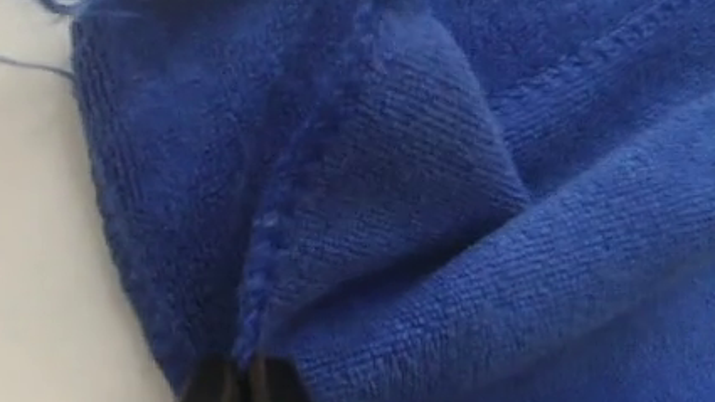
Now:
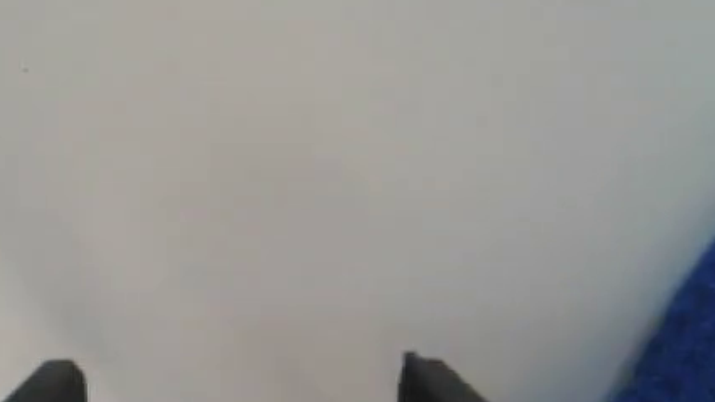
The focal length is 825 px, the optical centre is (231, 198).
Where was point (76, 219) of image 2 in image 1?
out of view
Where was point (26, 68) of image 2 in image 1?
out of view
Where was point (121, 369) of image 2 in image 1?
out of view
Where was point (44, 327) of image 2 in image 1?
out of view
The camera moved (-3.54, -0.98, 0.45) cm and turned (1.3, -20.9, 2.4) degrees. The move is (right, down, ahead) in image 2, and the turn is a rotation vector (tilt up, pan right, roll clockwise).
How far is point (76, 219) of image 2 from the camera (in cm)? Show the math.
Same point in image 1: out of view, so can't triangulate
Estimated depth ≈ 16.6 cm
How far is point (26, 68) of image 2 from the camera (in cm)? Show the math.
Same point in image 1: out of view, so can't triangulate
Estimated depth ≈ 16.7 cm
